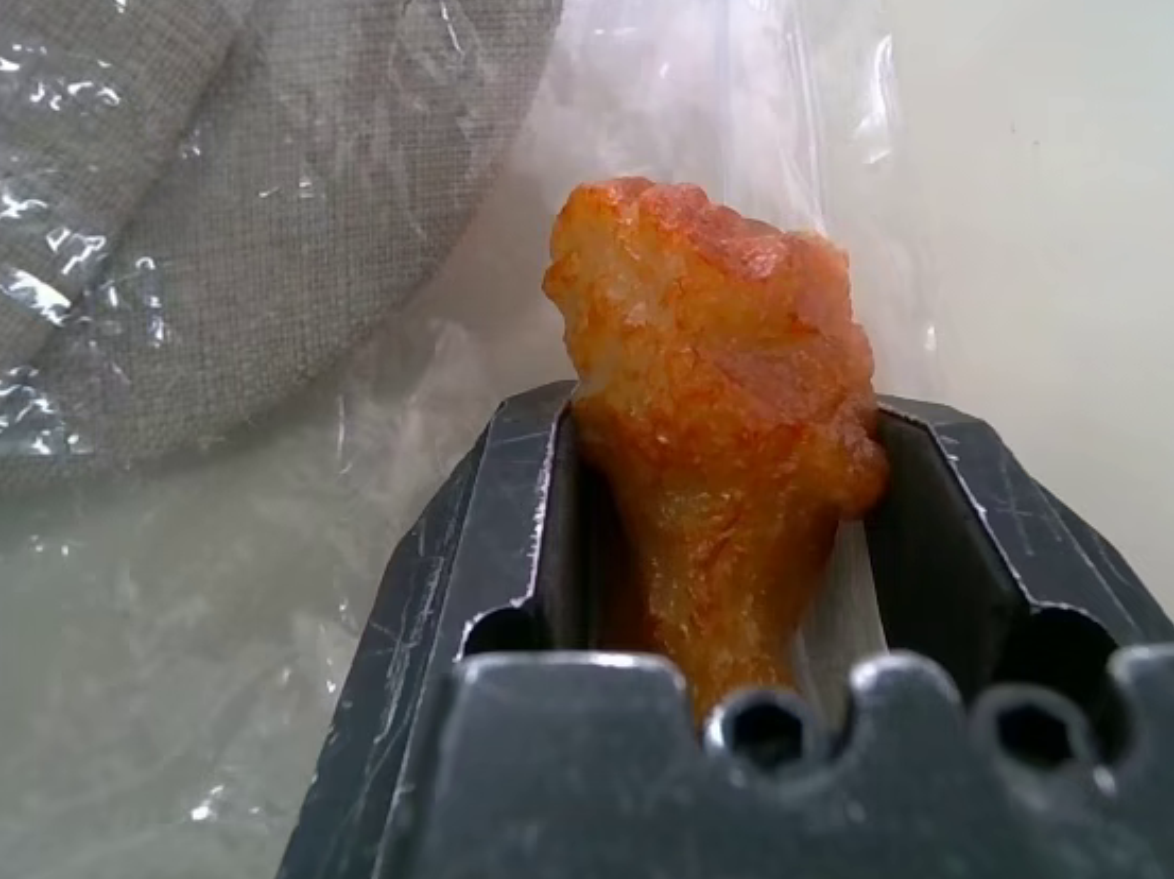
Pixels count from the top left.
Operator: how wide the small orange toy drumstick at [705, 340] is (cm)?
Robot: 2.9 centimeters
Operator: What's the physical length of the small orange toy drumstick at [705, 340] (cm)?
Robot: 4.9 centimeters
